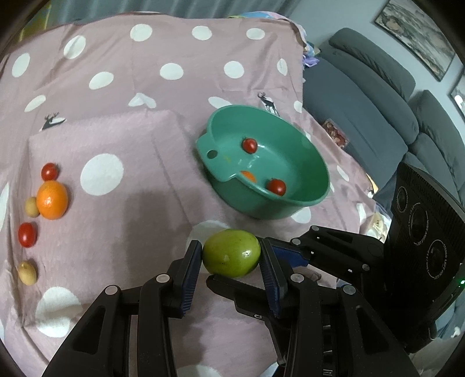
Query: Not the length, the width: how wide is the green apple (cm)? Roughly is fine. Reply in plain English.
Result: It's about 4 cm across.
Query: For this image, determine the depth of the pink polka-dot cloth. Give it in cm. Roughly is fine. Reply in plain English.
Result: Maybe 31 cm.
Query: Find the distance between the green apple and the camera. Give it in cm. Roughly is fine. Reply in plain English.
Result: Roughly 10 cm from the viewpoint.
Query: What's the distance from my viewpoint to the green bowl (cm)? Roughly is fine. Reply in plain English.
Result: It's roughly 31 cm from the lens.
